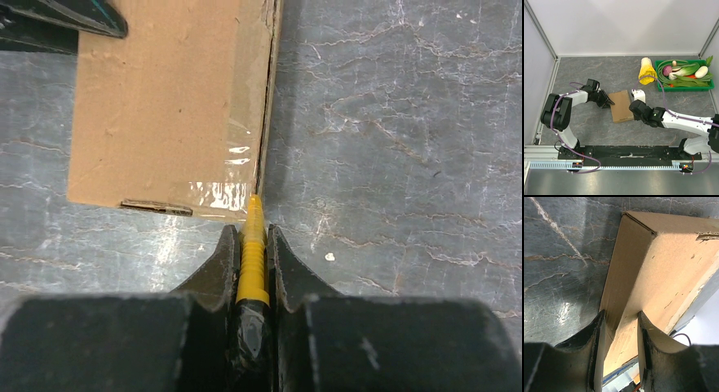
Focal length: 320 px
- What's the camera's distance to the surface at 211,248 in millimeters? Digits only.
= 245
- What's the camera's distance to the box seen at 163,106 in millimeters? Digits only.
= 203
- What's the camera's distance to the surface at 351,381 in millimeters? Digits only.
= 31
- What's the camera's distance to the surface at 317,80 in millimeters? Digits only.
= 231
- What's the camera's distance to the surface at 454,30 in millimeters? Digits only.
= 222
